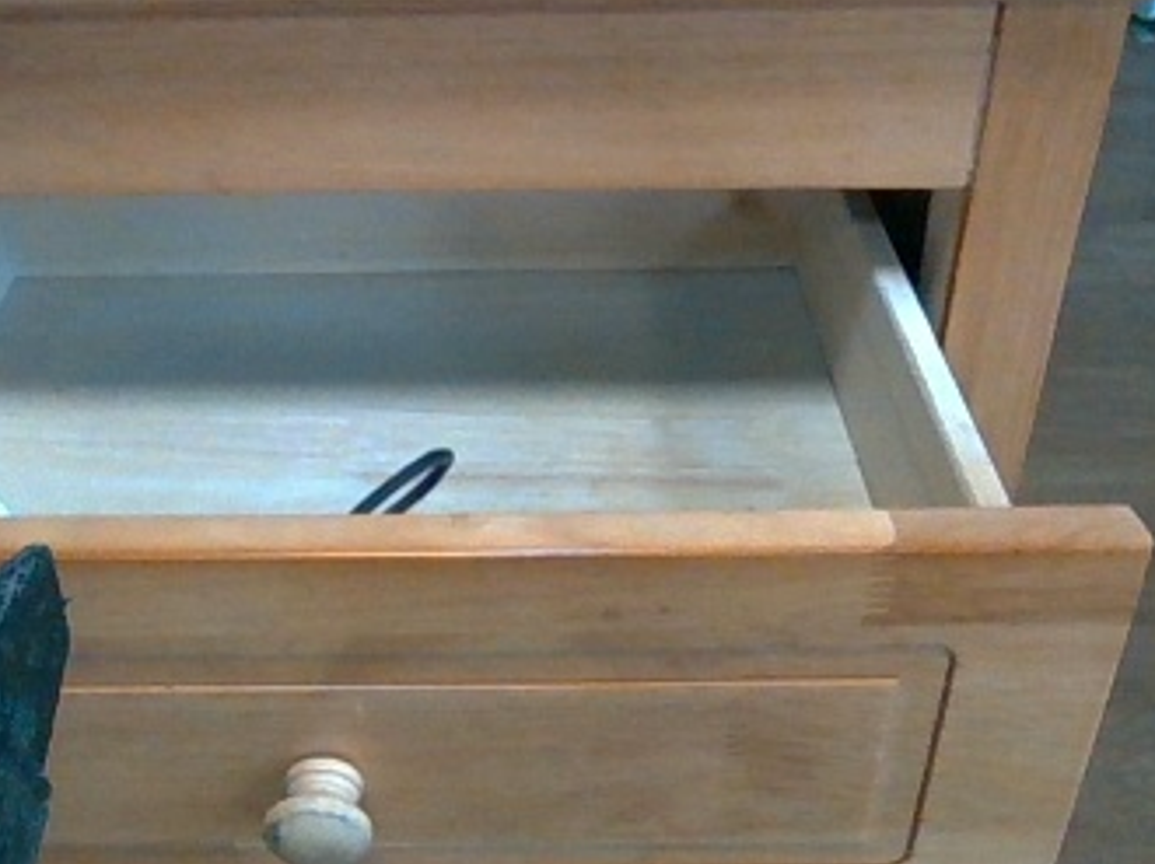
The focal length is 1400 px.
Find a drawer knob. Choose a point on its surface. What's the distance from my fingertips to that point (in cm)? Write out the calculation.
Where the fingertips would meet: pixel (608, 582), depth ≈ 10.0 cm
Drawer knob: pixel (323, 830), depth ≈ 32.4 cm
Ahead = object depth - fingertip depth = 32.4 - 10.0 = 22.4 cm
Right of the fingertips ≈ -4.9 cm
Down from the fingertips ≈ 10.9 cm
Straight-line distance = √(ahead² + right² + down²) = √(22.4² + (-4.9)² + 10.9²) = 25.4 cm
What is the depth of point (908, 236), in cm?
46.9
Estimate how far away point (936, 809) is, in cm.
34.1
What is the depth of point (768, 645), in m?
0.31
